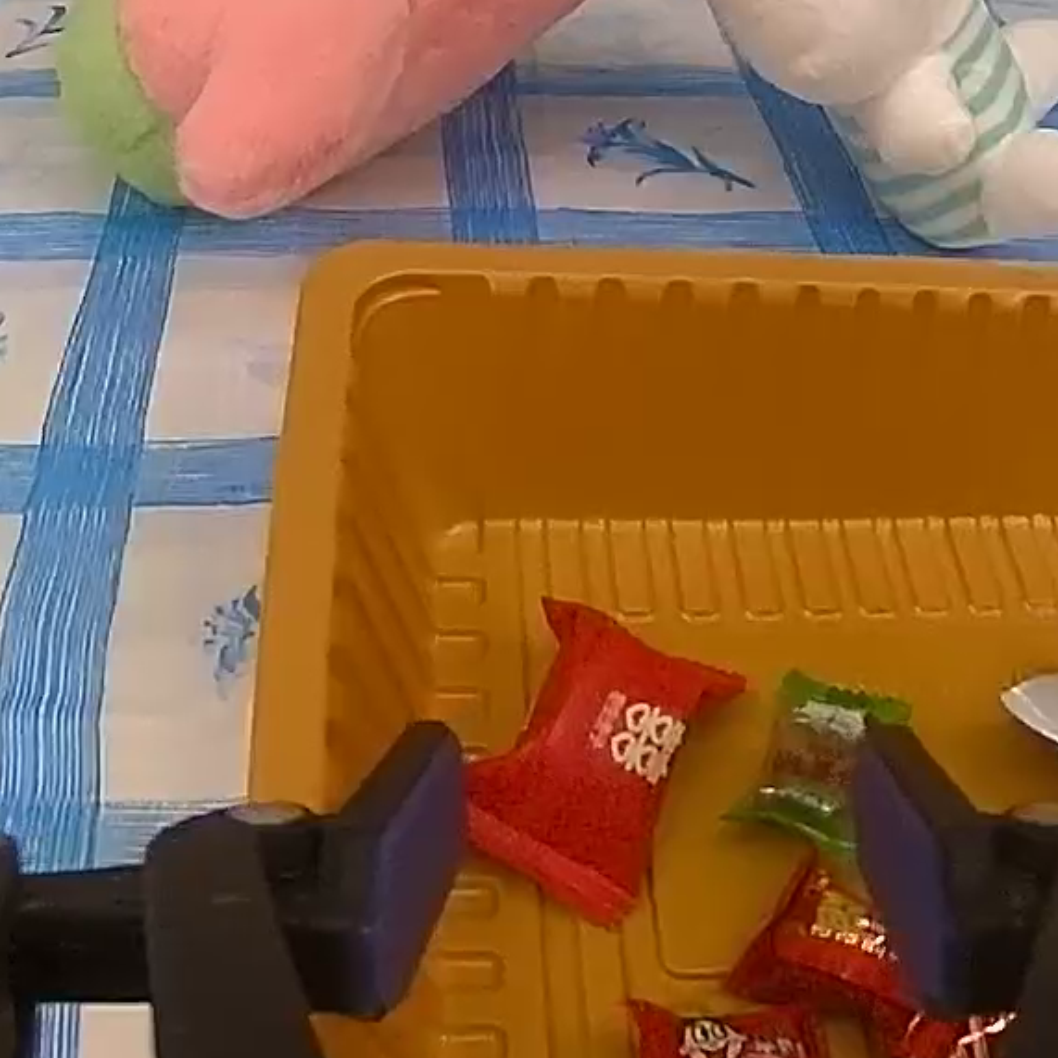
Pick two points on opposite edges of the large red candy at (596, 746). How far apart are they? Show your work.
Physical span ~ 5.4 cm
Endpoints: (534, 883), (644, 644)
Span in the image = sqrt((644 - 534)**2 + (883 - 644)**2) = 263 px
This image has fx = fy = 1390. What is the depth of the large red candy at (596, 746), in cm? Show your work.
Distance from the camera = focal length * physical span / span in the image = 1390 * 5.4 / 263 = 28.5 cm
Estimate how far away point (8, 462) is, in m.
0.333
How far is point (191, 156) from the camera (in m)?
0.342
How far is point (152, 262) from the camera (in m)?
0.404
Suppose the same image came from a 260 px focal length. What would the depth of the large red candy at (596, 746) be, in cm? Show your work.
Distance from the camera = focal length * physical span / span in the image = 260 * 5.4 / 263 = 5.3 cm
